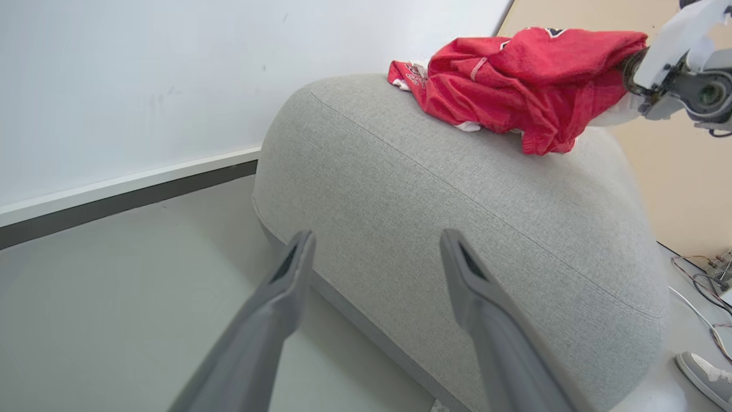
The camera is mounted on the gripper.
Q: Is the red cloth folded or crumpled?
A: The red cloth is crumpled.
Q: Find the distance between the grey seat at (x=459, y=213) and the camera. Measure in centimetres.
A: 32.8
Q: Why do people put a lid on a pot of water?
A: A lid traps heat, so the water boils sooner.
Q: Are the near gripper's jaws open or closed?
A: They are open.
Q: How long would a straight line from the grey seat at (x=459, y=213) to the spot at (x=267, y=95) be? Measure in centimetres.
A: 51.1
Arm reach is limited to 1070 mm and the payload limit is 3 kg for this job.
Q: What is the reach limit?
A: The reach limit is 1070 mm.
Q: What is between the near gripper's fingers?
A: Nothing, it's empty.
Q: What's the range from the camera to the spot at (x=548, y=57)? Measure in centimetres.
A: 34.2
